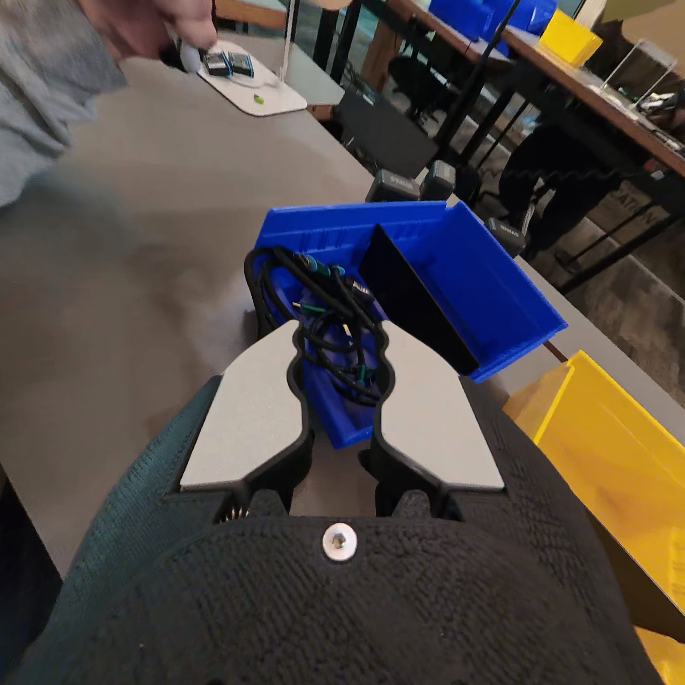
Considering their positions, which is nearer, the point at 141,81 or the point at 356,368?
the point at 356,368

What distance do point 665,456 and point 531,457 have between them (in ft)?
1.26

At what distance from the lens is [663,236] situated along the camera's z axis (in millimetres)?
3450

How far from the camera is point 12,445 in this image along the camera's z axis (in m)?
0.20

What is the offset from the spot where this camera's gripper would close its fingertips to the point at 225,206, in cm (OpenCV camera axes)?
(-15.4, -17.2, 23.5)

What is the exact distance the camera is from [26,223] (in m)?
0.28

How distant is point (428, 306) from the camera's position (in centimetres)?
31.0

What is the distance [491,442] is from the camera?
7.2 centimetres

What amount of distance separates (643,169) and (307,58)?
135.2 centimetres

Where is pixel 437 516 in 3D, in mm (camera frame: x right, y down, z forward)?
(22, 40, 67)

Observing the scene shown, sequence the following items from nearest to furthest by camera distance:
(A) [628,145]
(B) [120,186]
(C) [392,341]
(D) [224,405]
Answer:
(D) [224,405], (C) [392,341], (B) [120,186], (A) [628,145]

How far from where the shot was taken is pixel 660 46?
0.99m

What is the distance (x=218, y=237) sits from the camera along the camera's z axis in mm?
350

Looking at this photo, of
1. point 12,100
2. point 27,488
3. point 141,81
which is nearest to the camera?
point 27,488

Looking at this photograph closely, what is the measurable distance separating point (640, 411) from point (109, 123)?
71.9 centimetres

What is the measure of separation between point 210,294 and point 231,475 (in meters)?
0.28

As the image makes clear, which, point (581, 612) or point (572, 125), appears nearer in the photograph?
point (581, 612)

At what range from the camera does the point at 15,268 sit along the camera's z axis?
0.838ft

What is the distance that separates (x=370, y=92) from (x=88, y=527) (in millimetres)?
805

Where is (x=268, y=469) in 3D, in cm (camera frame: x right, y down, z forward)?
(-1.7, 2.9, 6.6)

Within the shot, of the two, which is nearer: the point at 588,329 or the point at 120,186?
the point at 120,186

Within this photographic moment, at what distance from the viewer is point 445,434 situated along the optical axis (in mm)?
74

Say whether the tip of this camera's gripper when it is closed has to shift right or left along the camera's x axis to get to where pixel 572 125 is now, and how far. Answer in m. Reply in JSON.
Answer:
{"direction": "right", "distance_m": 0.978}

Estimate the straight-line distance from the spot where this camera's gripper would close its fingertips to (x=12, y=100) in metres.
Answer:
0.33

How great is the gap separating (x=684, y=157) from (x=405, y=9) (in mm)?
1495

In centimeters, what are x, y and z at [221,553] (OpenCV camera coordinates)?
(-2.0, 3.5, 4.8)

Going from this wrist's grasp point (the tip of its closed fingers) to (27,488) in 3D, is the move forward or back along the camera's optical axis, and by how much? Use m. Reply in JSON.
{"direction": "forward", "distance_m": 0.048}
